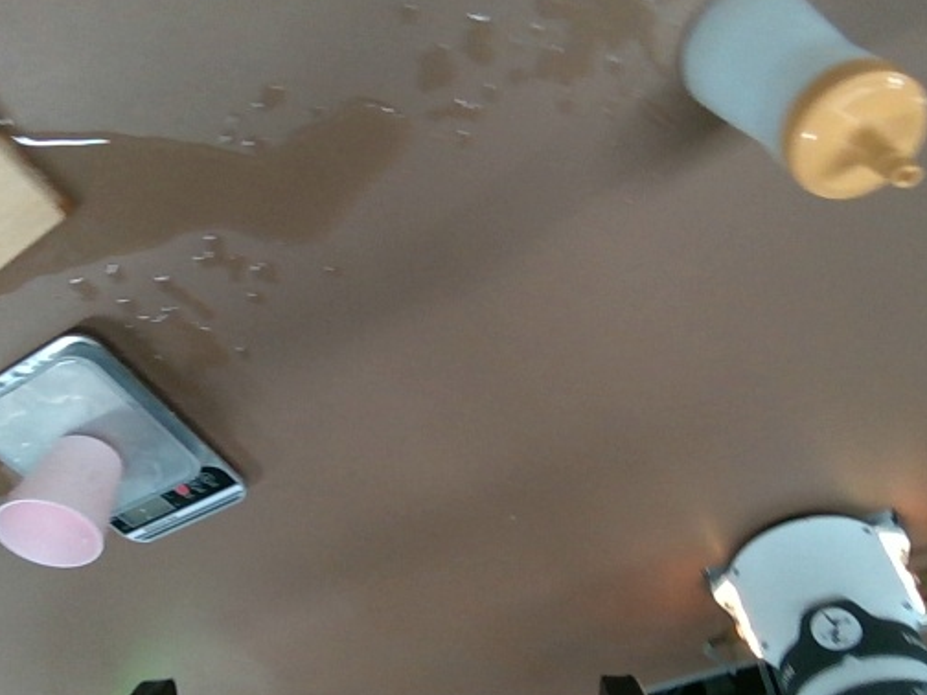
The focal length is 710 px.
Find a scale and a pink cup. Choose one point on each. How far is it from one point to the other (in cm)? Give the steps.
Scale: at (72, 387), depth ≈ 54.0 cm
Pink cup: at (52, 521), depth ≈ 51.2 cm
Offset in the image plane ≈ 9.9 cm
Depth offset = 54.0 - 51.2 = 2.8 cm
Total distance = √(offset in the image plane² + depth offset²) = √(9.9² + 2.8²) = 10.3 cm
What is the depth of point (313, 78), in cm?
43.1
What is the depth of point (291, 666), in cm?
87.3
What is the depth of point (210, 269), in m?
0.517
